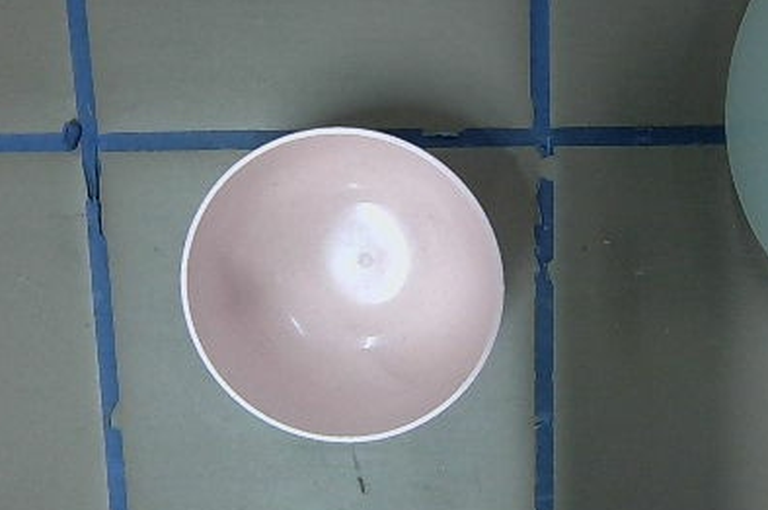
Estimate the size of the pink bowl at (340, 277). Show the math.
Real span ≈ 14.8 cm
Edge pixels: (182, 285), (501, 285)
Apparent span = 501 - 182 = 319 px
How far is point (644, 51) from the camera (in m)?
0.46
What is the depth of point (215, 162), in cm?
47.3
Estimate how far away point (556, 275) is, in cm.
48.0
